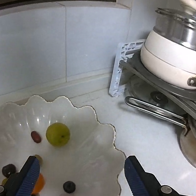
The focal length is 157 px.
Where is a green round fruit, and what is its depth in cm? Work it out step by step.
Location: (58, 134)
Endpoints: (45, 133), (70, 136)
Size in pixels = √((70 - 45)² + (136 - 133)²) = 25 px
Physical size ≈ 4.8 cm
Distance from the camera = focal length × physical size / size in pixels = 157 × 4.8 / 25 = 30.1 cm
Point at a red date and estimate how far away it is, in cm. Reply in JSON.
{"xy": [35, 137], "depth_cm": 32.1}
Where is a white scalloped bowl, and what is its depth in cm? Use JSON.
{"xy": [105, 136], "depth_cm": 28.6}
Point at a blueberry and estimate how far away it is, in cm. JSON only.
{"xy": [68, 186], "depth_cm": 24.7}
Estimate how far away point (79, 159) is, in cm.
29.7
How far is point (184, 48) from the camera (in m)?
0.230
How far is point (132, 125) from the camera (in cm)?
38.0
